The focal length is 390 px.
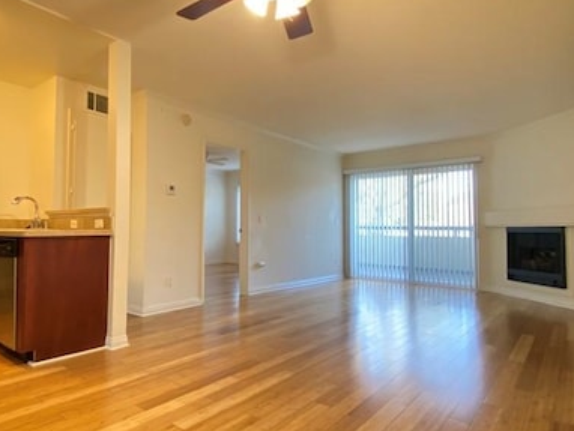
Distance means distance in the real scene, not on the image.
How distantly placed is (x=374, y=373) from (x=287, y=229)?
12.4ft

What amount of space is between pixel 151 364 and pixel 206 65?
2533 millimetres

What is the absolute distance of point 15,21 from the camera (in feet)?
8.37

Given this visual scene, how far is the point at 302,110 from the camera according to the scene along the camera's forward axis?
4859 mm

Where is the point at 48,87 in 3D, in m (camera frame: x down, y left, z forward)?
(-1.32, 2.48, 3.68)

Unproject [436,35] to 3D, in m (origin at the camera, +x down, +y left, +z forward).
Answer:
(-1.35, -1.07, 3.09)

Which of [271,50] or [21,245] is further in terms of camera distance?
[271,50]

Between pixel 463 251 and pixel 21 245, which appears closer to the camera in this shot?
pixel 21 245

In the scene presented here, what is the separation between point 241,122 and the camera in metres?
5.31

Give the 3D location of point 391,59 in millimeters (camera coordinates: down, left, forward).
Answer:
(-1328, -844, 3455)

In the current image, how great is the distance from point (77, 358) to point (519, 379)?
117 inches

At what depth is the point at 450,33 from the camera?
10.1ft

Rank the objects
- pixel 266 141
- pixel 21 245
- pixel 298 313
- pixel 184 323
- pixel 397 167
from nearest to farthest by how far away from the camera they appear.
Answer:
pixel 21 245, pixel 184 323, pixel 298 313, pixel 266 141, pixel 397 167

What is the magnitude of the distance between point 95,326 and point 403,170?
5.85m

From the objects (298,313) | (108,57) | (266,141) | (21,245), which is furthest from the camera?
(266,141)

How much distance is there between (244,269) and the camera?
18.0 feet

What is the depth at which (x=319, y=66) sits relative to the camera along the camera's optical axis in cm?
355

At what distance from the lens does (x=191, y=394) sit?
216 cm

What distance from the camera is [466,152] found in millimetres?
6529

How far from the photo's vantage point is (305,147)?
6739 mm

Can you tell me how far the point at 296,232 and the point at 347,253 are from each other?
5.69 feet

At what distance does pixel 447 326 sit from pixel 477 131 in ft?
10.9
